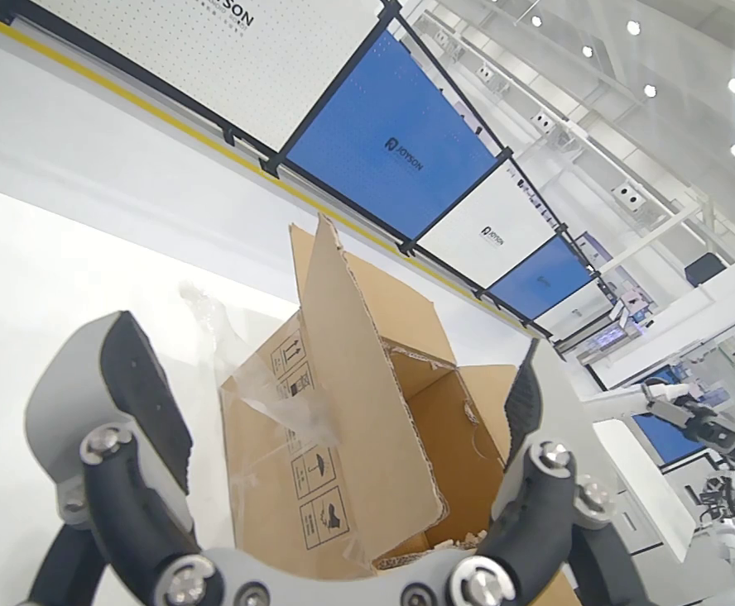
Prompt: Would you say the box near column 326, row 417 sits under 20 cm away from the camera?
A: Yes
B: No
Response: B

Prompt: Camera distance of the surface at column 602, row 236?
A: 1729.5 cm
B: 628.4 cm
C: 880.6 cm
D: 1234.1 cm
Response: B

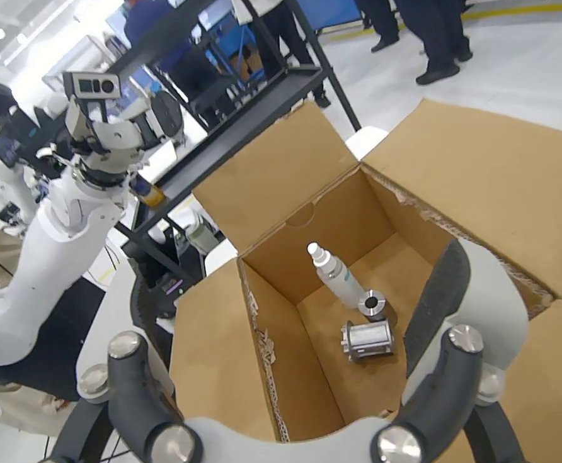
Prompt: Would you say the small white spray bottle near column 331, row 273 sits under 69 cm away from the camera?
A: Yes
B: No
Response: A

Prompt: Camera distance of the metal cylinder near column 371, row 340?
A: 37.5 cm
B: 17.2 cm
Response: A

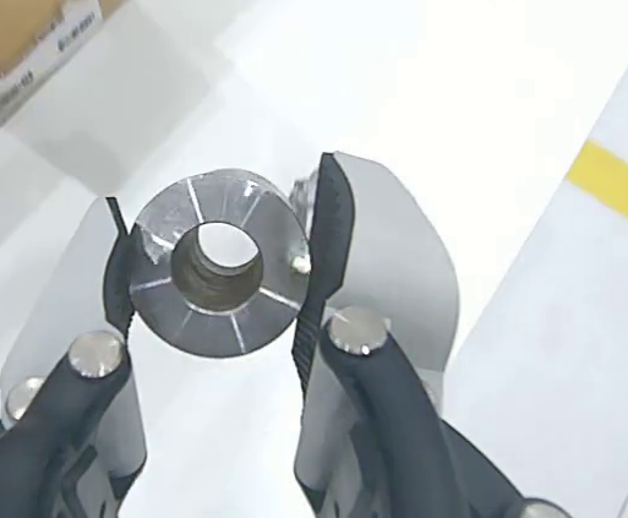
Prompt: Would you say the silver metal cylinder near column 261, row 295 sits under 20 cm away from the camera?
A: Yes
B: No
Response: A

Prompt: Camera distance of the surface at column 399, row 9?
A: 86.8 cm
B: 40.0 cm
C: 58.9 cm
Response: B

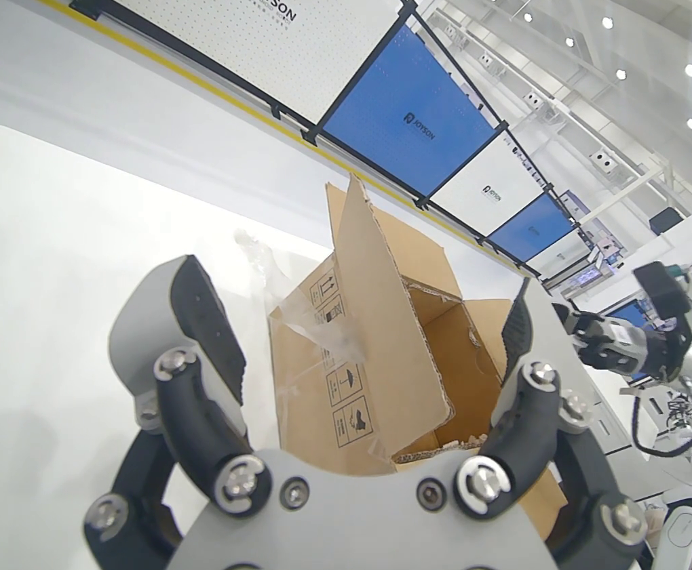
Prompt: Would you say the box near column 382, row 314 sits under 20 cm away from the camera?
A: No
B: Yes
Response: A

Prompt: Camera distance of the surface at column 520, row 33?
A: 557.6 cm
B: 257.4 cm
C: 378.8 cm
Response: A

